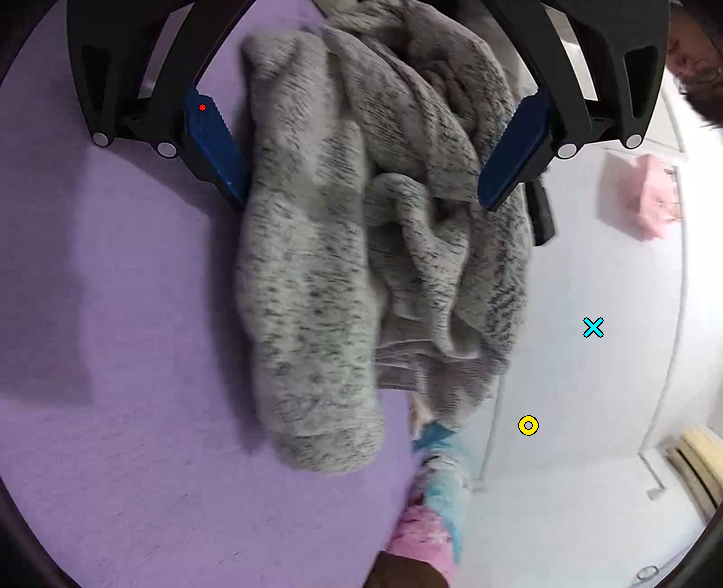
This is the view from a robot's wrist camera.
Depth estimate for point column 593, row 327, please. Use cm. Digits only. 95.8
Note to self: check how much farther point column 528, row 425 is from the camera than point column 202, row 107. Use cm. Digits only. 102.9
